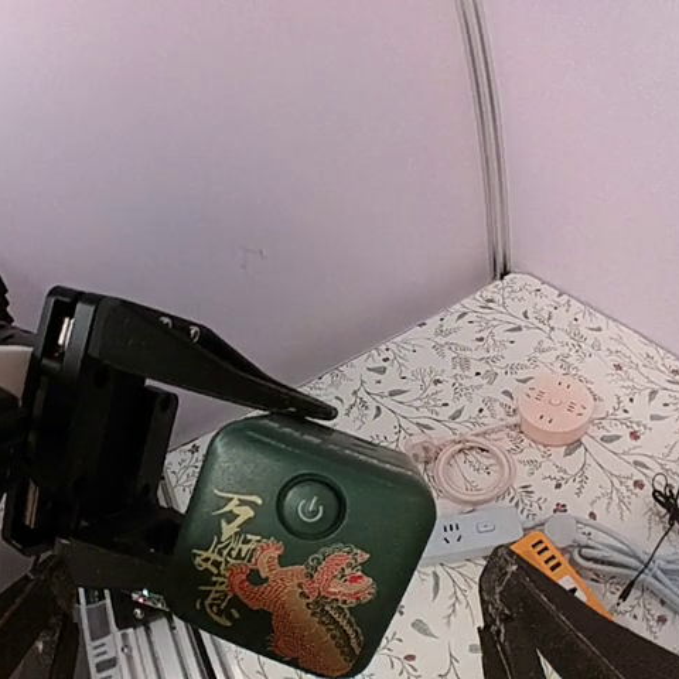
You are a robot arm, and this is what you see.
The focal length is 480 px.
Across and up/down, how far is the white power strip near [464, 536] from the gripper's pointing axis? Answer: right by 7.7 inches, down by 11.0 inches
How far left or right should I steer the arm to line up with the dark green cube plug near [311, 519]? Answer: right by 0.3 inches
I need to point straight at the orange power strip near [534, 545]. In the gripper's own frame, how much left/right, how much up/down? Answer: right by 10.1 inches, down by 10.4 inches
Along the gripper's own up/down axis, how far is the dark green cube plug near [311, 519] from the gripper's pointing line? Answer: up by 0.3 inches
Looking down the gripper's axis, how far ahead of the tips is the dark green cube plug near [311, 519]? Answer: roughly 0.5 inches
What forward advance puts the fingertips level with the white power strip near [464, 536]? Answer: roughly 9.7 inches
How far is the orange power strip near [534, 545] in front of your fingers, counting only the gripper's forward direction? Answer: roughly 8.3 inches
